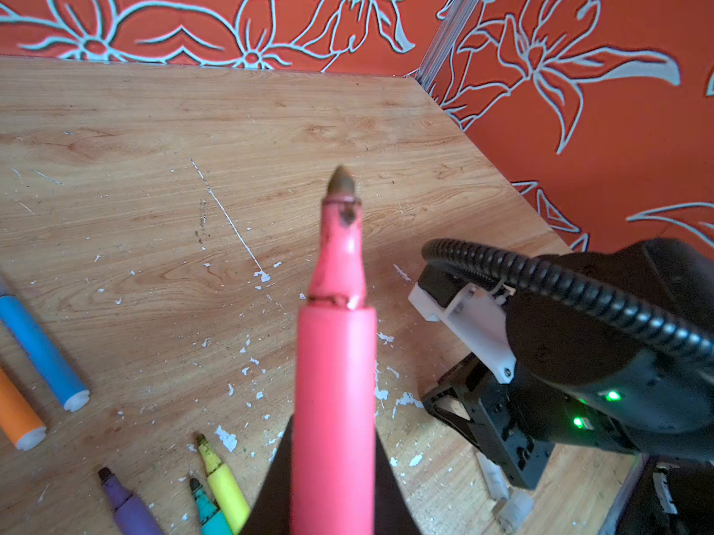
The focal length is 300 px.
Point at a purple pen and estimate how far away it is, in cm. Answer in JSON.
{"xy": [127, 513], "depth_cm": 18.6}
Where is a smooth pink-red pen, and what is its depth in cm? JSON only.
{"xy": [326, 450], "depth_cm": 5.2}
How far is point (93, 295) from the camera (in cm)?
25.6
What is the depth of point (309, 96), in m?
0.532
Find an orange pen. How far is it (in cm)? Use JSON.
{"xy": [8, 407], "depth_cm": 19.5}
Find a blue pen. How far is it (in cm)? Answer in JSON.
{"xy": [68, 387], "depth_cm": 20.9}
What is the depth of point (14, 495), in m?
0.185
